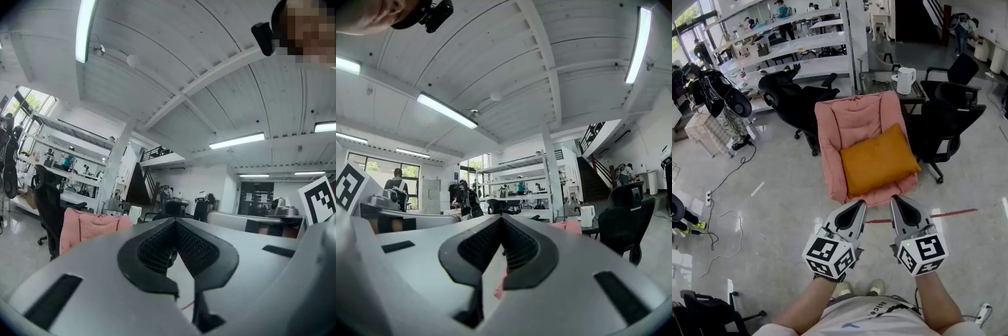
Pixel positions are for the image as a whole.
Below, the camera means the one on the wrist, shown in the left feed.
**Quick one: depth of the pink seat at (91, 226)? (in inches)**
approx. 26.2 inches

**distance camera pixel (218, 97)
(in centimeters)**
approx. 137.0 centimeters

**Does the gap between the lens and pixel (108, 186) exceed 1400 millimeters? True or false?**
true

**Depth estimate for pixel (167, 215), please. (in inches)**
approx. 35.0 inches

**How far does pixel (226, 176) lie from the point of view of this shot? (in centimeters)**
approx. 363.1 centimeters

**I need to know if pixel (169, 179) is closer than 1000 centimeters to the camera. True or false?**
true

